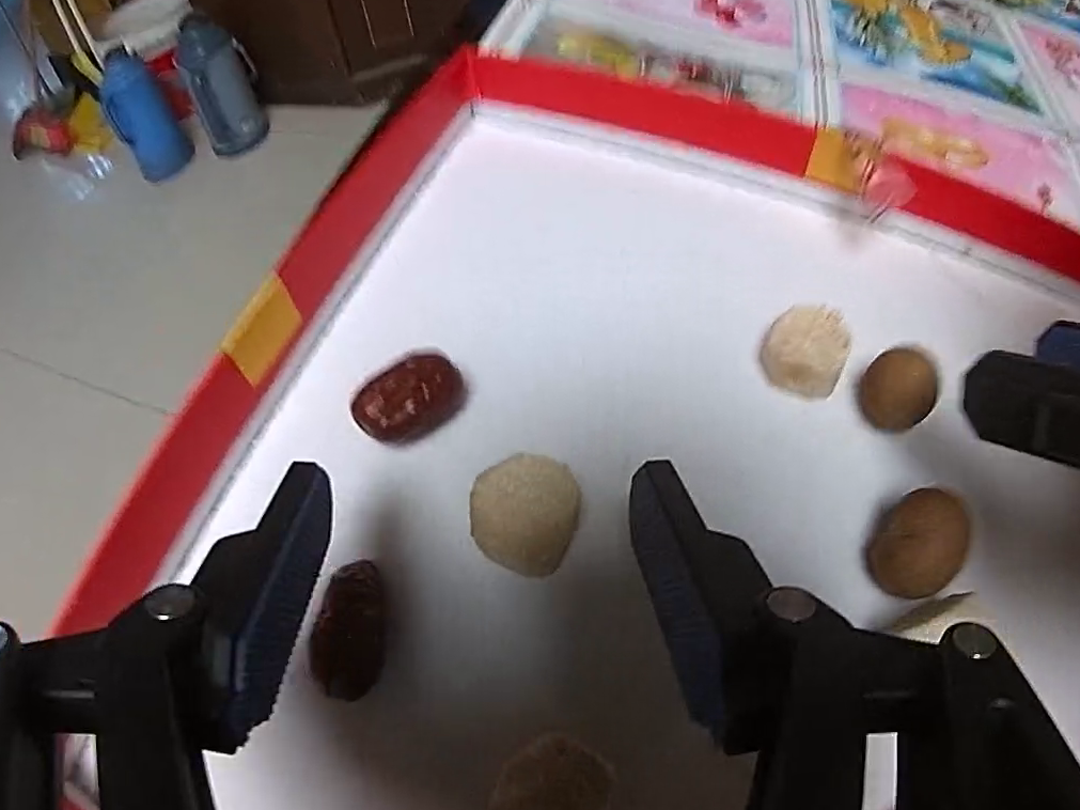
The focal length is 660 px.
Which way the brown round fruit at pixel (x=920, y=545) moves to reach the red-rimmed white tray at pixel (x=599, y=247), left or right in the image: left.
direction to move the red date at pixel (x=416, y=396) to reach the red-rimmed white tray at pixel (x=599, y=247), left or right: right
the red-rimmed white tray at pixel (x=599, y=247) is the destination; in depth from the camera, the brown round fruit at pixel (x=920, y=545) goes farther
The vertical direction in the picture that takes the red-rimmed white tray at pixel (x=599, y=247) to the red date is down.
